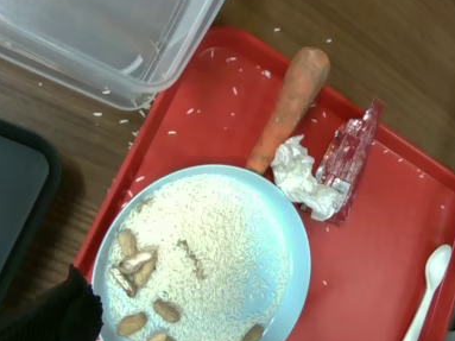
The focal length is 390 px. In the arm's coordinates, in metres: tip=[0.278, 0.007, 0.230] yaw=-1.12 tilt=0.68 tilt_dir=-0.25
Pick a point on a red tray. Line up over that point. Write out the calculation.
Red tray: pixel (414, 209)
Where the gripper would land: (145, 215)
Gap right in the picture ~ 0.298 m
Gap up in the picture ~ -0.006 m
Picture right, in the arm's axes = (cos(yaw), sin(yaw)) = (cos(-1.12), sin(-1.12)) = (0.436, -0.900)
Picture up, in the arm's axes = (-sin(yaw), cos(yaw)) = (0.900, 0.436)
Move = gap right * picture right + gap up * picture up = 0.298 * (0.436, -0.900) + (-0.006) * (0.900, 0.436) = (0.125, -0.271) m
New position = tip + move = (0.278, 0.007) + (0.125, -0.271) = (0.403, -0.264) m
Length of the move = sqrt(0.125**2 + (-0.271)**2) = 0.298 m
Lined up already (within 0.02 m)? 0.298 >= 0.02, so no
